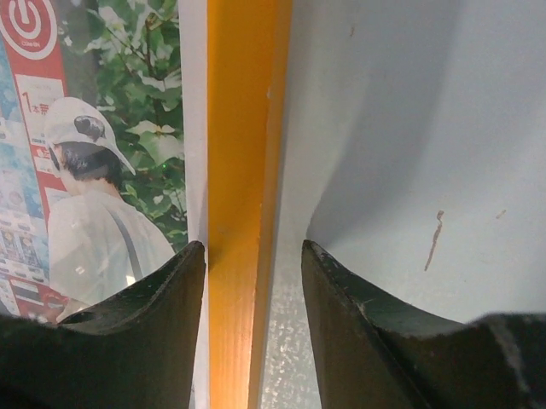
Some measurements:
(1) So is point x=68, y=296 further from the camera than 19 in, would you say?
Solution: no
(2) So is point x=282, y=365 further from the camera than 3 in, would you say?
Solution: yes
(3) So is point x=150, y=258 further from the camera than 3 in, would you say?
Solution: yes
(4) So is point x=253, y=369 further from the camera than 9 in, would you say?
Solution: no
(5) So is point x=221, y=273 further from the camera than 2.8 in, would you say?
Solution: yes
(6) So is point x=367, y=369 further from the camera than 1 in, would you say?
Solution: yes
